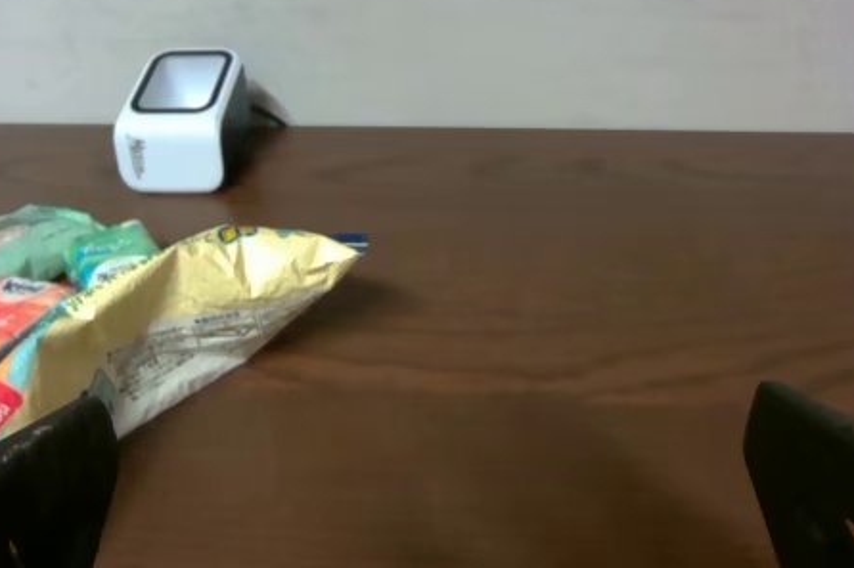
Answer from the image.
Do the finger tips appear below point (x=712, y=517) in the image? No.
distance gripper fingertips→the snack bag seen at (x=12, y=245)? The snack bag seen at (x=12, y=245) sits 39.4 cm from the gripper's fingertips.
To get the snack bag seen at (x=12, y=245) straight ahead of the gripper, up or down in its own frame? In the gripper frame, the vertical direction toward the snack bag seen at (x=12, y=245) is down.
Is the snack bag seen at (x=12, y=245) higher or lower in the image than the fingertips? The snack bag seen at (x=12, y=245) is higher in the image.
